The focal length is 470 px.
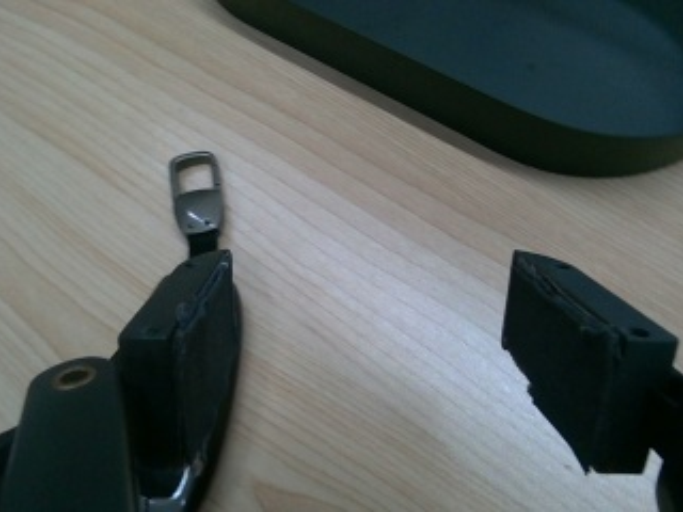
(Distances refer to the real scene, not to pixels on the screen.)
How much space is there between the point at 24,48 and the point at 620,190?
305mm

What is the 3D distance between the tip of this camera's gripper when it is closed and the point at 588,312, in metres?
0.050

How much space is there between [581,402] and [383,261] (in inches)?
4.73

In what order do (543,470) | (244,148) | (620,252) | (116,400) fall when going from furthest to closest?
(244,148)
(620,252)
(543,470)
(116,400)

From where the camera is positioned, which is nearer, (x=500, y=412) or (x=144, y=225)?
(x=500, y=412)

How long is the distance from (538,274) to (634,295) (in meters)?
0.121

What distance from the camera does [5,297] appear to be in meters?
0.192

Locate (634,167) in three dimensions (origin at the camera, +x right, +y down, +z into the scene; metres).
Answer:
(0.120, -0.036, 0.192)

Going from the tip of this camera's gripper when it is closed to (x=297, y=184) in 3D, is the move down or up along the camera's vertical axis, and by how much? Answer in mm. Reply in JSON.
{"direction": "up", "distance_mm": 38}

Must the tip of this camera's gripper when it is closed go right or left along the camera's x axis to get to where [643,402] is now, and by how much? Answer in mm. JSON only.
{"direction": "right", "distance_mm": 38}

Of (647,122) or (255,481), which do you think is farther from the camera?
(647,122)

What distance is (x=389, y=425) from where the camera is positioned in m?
0.167

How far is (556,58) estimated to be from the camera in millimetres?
223

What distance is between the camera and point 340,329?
0.593ft

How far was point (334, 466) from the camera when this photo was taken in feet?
0.534

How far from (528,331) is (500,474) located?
9.6 centimetres

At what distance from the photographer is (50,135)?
0.729 feet

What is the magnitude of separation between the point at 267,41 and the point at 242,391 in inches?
6.84

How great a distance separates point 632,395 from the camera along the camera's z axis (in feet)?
0.224

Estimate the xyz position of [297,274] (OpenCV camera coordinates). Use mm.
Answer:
(-18, 7, 190)

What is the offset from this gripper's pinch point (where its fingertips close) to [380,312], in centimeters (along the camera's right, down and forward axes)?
(0.9, 1.6, 7.0)

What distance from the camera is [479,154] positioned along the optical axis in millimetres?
207

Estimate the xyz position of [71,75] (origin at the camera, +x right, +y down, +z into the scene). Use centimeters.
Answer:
(-14.0, -9.4, 23.6)

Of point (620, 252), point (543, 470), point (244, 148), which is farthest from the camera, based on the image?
point (244, 148)

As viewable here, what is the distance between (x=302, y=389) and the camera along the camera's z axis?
0.568ft

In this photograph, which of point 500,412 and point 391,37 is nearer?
point 500,412

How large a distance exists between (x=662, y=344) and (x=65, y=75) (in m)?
0.276
